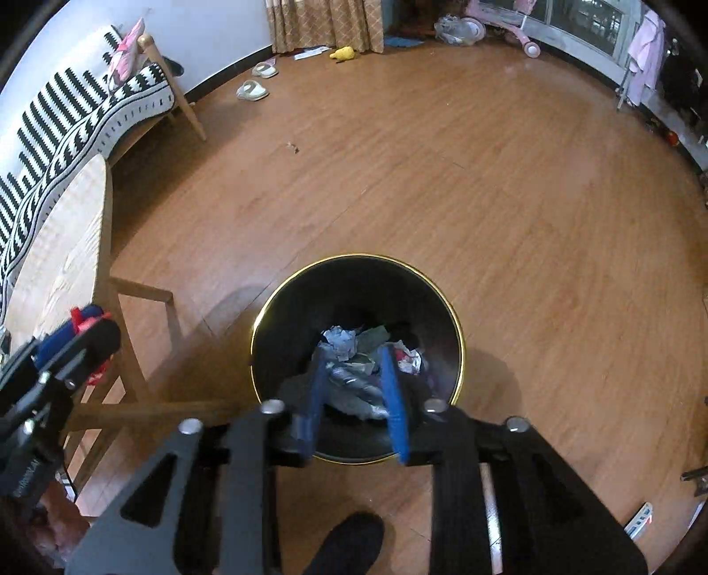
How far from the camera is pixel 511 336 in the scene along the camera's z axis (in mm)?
503

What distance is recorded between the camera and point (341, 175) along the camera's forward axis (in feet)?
2.39

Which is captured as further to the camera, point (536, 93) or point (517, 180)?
point (536, 93)

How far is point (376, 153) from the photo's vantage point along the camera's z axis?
752 mm

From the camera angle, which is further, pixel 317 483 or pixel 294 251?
pixel 294 251

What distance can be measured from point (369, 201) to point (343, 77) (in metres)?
0.89

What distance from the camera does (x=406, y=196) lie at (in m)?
0.67

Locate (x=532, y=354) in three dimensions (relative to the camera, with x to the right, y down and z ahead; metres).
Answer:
(0.379, 0.137, 0.480)

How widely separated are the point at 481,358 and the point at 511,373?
0.251ft

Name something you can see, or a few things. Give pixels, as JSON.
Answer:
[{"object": "light wooden table", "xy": [67, 247]}]

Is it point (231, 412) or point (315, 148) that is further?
point (315, 148)

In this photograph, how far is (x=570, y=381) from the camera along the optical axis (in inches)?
17.29

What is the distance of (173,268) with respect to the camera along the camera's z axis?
0.69 metres

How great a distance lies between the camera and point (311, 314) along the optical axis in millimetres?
409

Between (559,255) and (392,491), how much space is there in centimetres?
67.6

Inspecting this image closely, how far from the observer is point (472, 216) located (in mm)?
625

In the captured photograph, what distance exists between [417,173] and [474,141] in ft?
0.92

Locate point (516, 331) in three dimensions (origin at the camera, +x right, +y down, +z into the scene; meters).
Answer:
(0.346, 0.088, 0.504)
